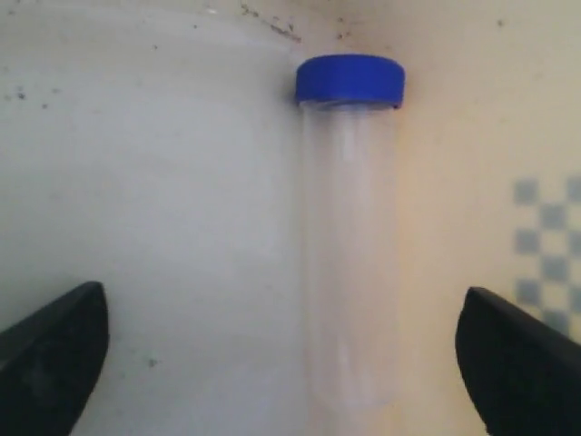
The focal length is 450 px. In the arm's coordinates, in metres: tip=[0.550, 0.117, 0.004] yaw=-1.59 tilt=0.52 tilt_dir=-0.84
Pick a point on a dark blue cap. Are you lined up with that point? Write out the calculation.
Dark blue cap: at (346, 79)
Going straight down, the gripper lands at: (271, 307)
Gap right in the image ≈ 0.012 m
Gap up in the image ≈ 0.064 m
Image right, in the arm's axes = (cos(yaw), sin(yaw)) = (cos(-1.59), sin(-1.59)) = (-0.019, -1.000)
Image up, in the arm's axes = (-sin(yaw), cos(yaw)) = (1.000, -0.019)
Move = gap right * image right + gap up * image up = 0.012 * (-0.019, -1.000) + 0.064 * (1.000, -0.019) = (0.064, -0.013) m
Goal = tip + move = (0.550, 0.117) + (0.064, -0.013) = (0.614, 0.104) m
Length of the move = sqrt(0.064^2 + (-0.013)^2) = 0.065 m
Lined up (within 0.02 m)? 0.065 >= 0.02, so no
